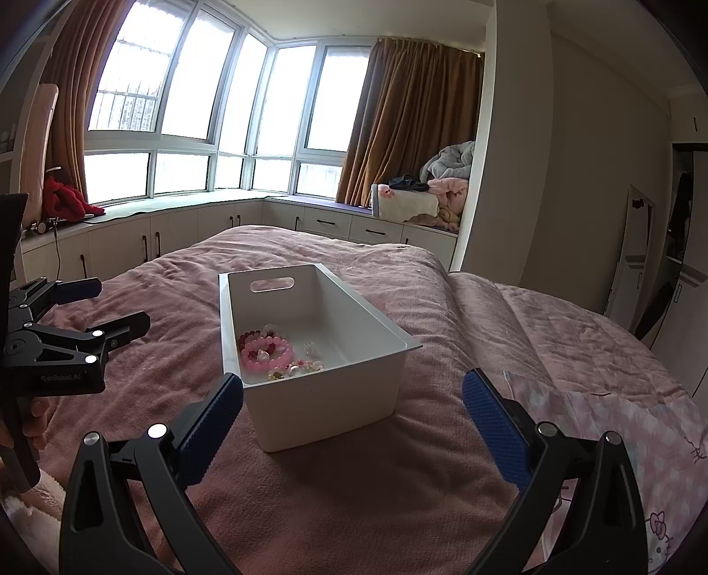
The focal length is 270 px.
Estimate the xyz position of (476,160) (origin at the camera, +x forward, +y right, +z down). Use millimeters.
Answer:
(1414, 759, -828)

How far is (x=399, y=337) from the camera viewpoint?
27.2cm

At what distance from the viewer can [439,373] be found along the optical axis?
332 mm

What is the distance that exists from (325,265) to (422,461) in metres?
0.61

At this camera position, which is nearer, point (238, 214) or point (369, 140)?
point (238, 214)

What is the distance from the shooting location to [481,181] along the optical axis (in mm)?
1254

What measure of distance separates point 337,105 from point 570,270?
2354 mm

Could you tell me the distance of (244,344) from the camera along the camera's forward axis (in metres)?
0.40

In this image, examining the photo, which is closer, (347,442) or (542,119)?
(347,442)

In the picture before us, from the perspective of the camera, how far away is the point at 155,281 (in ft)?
1.64

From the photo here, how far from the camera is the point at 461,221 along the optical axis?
169.8 centimetres

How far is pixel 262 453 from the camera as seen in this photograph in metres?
0.23

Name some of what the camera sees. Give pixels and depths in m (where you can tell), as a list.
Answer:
- pink bedspread (354, 500): 0.186 m
- white plastic bin (328, 398): 0.231 m
- pale patterned cloth (642, 465)

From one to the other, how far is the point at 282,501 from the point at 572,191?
1916 millimetres

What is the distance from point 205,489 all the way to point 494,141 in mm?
1664

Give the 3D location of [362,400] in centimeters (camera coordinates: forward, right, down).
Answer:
(25.3, 0.9, 10.4)

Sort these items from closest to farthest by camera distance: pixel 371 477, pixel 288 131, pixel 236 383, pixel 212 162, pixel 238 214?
1. pixel 236 383
2. pixel 371 477
3. pixel 238 214
4. pixel 212 162
5. pixel 288 131

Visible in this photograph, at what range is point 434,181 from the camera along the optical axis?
1668 mm
